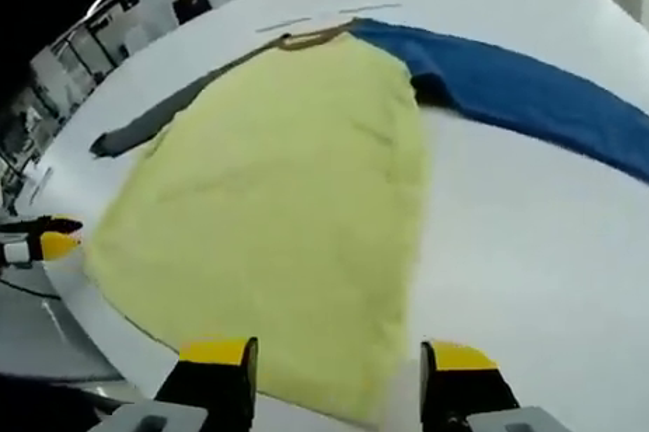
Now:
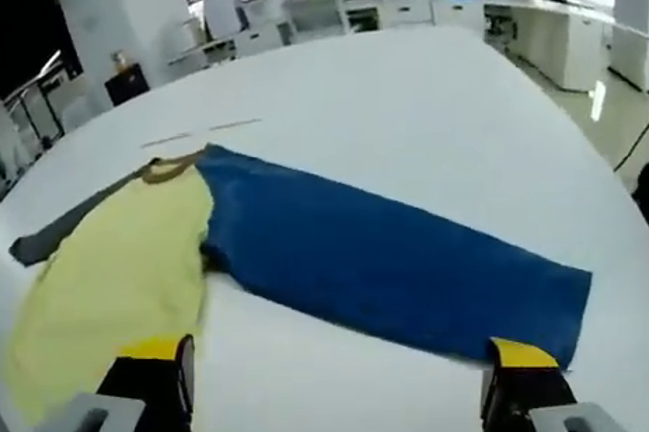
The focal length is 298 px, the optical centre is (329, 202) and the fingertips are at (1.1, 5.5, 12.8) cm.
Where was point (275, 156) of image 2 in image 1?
[439, 30]
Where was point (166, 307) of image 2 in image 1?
[371, 138]
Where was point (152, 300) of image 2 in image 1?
[349, 136]
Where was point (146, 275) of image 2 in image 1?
[327, 115]
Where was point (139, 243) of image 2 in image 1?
[303, 92]
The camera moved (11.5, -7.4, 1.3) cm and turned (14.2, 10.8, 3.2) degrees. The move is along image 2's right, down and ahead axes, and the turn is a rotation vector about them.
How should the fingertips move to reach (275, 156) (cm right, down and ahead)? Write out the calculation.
Match in image 1: (439, 30)
Lens distortion: too large to triangulate
Depth ≈ 35.2 cm
Right of the camera ≈ -6.5 cm
Down from the camera ≈ -5.6 cm
Offset = (right, down, depth) - fingertips = (-6.5, -5.6, 35.2) - (1.1, 5.5, 12.8) = (-7.6, -11.1, 22.4) cm
Would the fingertips close on that exact spot? no
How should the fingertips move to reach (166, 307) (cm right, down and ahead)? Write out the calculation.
Match in image 1: (371, 138)
Lens distortion: too large to triangulate
Depth ≈ 19.5 cm
Right of the camera ≈ -12.6 cm
Down from the camera ≈ 8.1 cm
Offset = (right, down, depth) - fingertips = (-12.6, 8.1, 19.5) - (1.1, 5.5, 12.8) = (-13.7, 2.6, 6.7) cm
Would the fingertips close on that exact spot? no
